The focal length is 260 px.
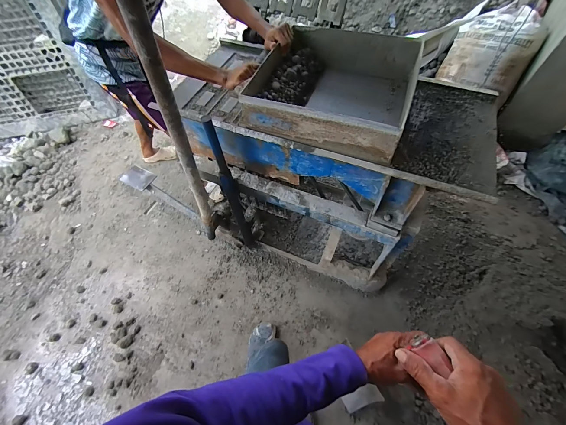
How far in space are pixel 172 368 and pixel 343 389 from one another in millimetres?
1195

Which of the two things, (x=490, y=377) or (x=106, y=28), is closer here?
(x=490, y=377)

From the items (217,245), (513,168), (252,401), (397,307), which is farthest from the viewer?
(513,168)

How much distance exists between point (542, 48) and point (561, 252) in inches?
48.85

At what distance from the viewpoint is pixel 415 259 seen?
4.822 ft

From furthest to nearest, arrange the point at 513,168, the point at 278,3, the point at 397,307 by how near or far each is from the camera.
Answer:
the point at 513,168 > the point at 397,307 > the point at 278,3

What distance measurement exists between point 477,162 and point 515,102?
1.563 metres

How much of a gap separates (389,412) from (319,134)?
1227mm

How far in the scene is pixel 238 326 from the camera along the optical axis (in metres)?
1.340

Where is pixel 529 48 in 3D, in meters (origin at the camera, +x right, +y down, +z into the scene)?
(1.484, -0.983, 1.562)

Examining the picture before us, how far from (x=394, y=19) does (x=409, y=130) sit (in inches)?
78.51

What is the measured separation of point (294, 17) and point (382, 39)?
40.5 centimetres

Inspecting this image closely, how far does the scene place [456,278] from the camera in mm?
1363

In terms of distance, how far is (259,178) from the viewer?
1.072 meters

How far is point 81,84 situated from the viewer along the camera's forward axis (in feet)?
7.331

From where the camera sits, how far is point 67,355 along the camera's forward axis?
4.348 ft

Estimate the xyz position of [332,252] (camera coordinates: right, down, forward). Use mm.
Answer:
(263, 213, 1364)

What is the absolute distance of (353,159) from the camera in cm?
75.6

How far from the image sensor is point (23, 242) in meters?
1.750

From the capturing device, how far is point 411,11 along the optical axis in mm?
2144

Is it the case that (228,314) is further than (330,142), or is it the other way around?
(228,314)

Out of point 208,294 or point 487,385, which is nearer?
point 487,385

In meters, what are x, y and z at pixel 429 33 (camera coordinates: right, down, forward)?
(1.129, -1.369, 2.017)
